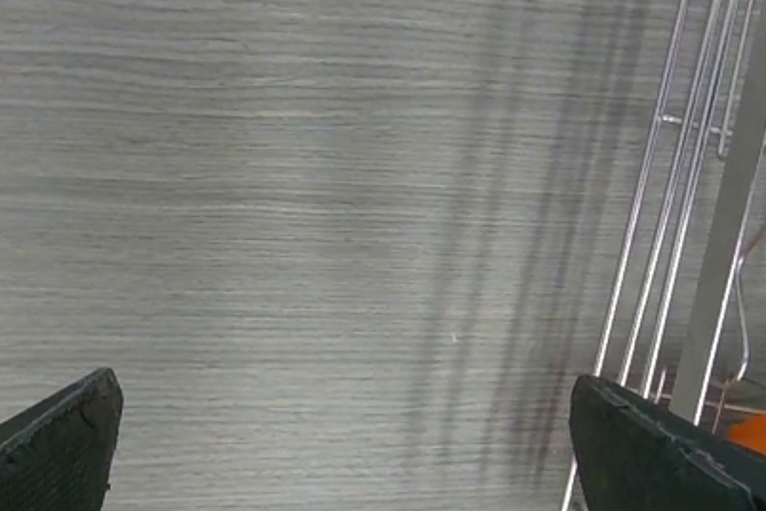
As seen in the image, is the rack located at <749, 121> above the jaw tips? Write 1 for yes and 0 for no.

1.

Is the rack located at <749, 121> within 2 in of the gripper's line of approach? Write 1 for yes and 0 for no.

0

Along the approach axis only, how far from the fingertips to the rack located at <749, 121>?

Roughly 8.8 cm ahead of the tips.

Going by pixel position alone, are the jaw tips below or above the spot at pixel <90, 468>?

The jaw tips appear above the spot at pixel <90, 468> in the photo.

